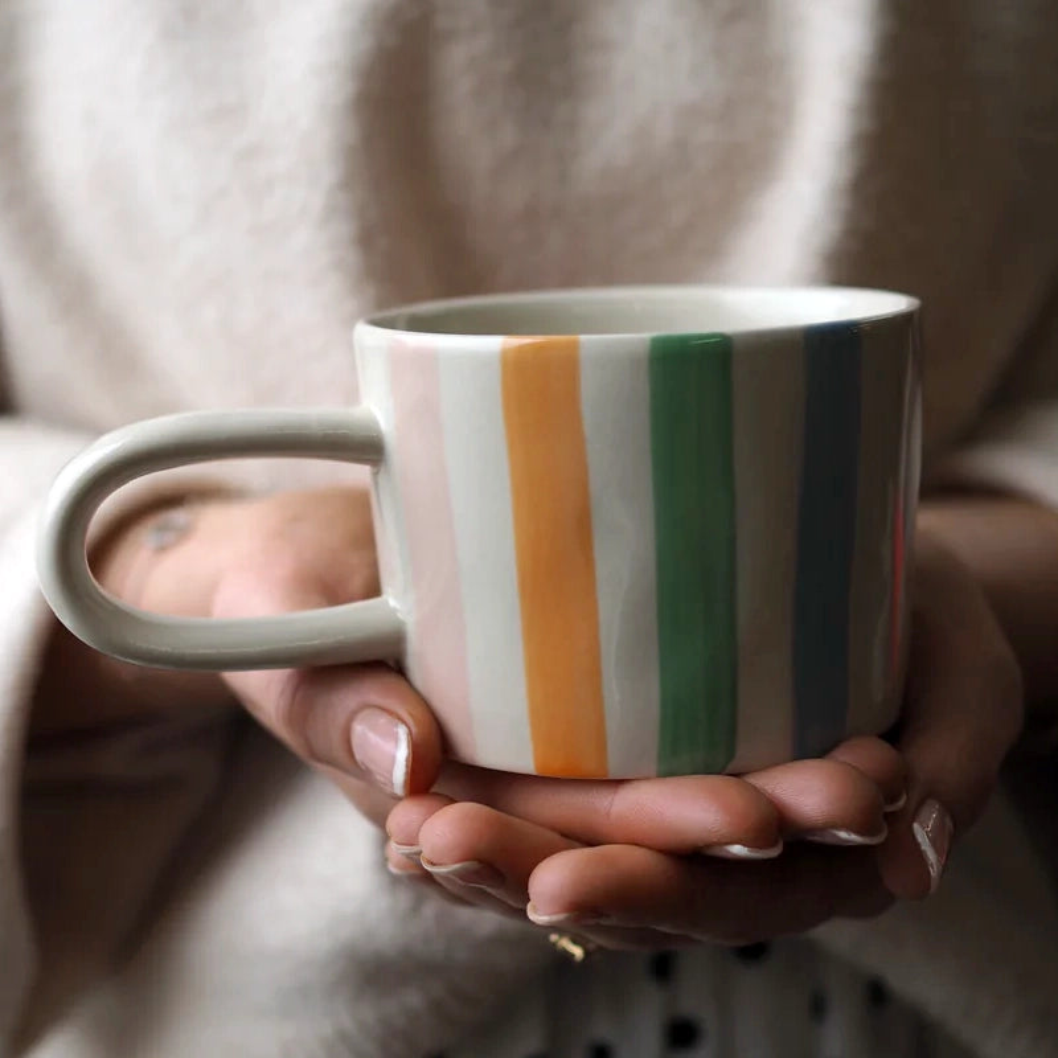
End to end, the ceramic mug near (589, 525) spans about 133 millimeters.
